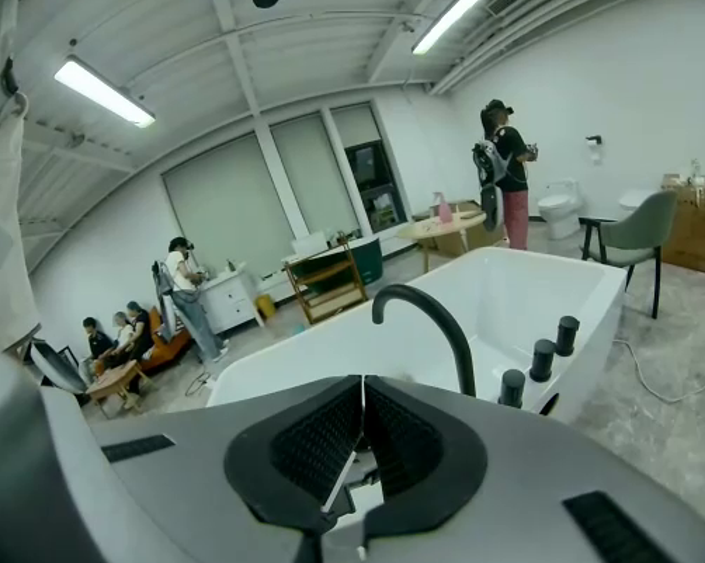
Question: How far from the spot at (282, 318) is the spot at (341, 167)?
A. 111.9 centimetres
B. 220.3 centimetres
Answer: B.

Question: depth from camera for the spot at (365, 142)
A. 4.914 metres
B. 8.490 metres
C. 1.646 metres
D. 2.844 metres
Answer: D.

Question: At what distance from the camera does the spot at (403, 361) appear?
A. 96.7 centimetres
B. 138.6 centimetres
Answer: A.

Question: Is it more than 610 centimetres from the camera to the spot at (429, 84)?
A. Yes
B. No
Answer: B.

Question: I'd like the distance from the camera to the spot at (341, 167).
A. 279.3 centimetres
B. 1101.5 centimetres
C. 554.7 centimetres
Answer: A.

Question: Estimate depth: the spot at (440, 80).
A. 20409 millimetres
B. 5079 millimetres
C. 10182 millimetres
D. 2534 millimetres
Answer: D.

